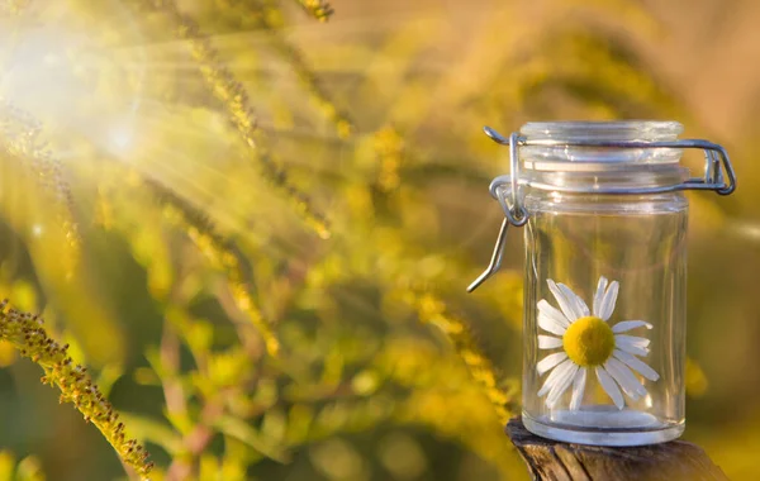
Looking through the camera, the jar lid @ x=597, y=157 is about 332 millimetres away.
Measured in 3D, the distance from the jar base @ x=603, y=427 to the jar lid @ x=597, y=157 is 75 millimetres.
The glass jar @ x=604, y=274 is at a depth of 354 millimetres.
